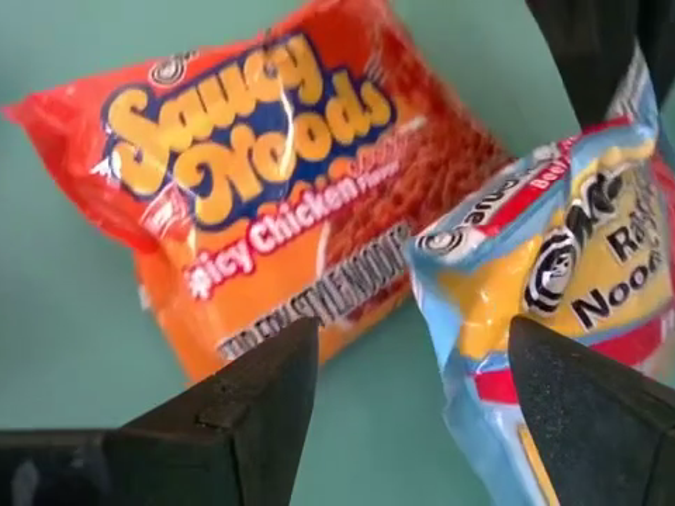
### Distance from the surface at (x=177, y=305) to the surface at (x=357, y=117) (centimeters)? Format: JSON
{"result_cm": 8.0}

### Give the 3D distance separating the surface at (x=266, y=238) and the surface at (x=623, y=86). In centimeters, please. Format: JSON
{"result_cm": 11.3}

### does the surface at (x=611, y=163) sit closer to the lens than the surface at (x=204, y=34) does
Format: JSON
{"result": true}

### Now find how far the surface at (x=611, y=163) is from the surface at (x=228, y=319). In centimeters, please. Format: JSON
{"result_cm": 10.9}

